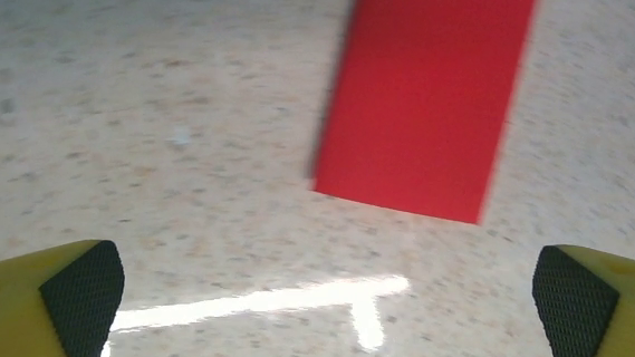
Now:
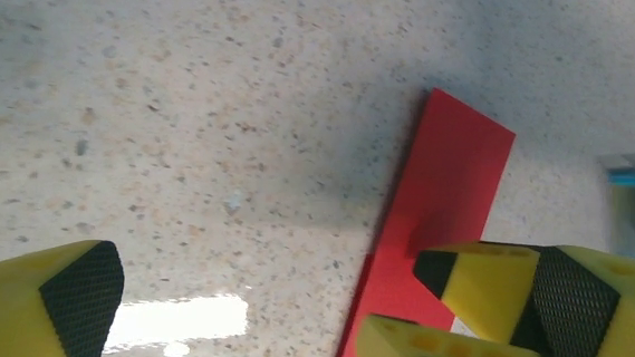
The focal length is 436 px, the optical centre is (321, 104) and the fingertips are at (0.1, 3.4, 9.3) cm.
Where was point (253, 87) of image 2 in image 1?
[169, 21]
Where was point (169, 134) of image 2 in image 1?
[90, 81]
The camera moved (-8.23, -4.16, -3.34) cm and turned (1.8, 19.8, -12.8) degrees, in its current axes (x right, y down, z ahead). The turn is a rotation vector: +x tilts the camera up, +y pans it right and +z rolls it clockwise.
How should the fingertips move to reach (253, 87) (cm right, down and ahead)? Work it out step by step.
In image 1: (169, 21)
Lens distortion: small
Corrected for the turn = (169, 21) rotated by (-1.8, -19.8, 12.8) degrees = (-1, -37)
Shift in x = -1 - 253 = -254 px
Pixels from centre = -1 - 321 = -322 px
Depth = (focal length * move right - pixels from centre * move ahead) / shift = (436 * (-8.23) - (-322) * (-3.34)) / (-254) = (-3588.28 - 1075.48) / (-254) = -4663.76 / (-254) = 18.4 cm
Right of the camera = (x - centre x) * depth / focal length = (253 - 321) * 18.4 / 436 = -2.9 cm
Down from the camera = (y - centre y) * depth / focal length = (87 - 104) * 18.4 / 436 = -0.7 cm
Offset = (right, down, depth) - fingertips = (-2.9, -0.7, 18.4) - (0.1, 3.4, 9.3) = (-3.0, -4.1, 9.1) cm
Between the fingers? no
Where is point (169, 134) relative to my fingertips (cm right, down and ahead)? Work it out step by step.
In image 1: (90, 81)
Lens distortion: small
Corrected for the turn = (90, 81) rotated by (-1.8, -19.8, 12.8) degrees = (-141, 4)
Shift in x = -141 - 169 = -310 px
Pixels from centre = -141 - 321 = -462 px
Depth = (focal length * move right - pixels from centre * move ahead) / shift = (436 * (-8.23) - (-462) * (-3.34)) / (-310) = (-3588.28 - 1543.08) / (-310) = -5131.36 / (-310) = 16.6 cm
Right of the camera = (x - centre x) * depth / focal length = (169 - 321) * 16.6 / 436 = -5.8 cm
Down from the camera = (y - centre y) * depth / focal length = (134 - 104) * 16.6 / 436 = 1.1 cm
Offset = (right, down, depth) - fingertips = (-5.8, 1.1, 16.6) - (0.1, 3.4, 9.3) = (-5.9, -2.3, 7.3) cm
Between the fingers? no
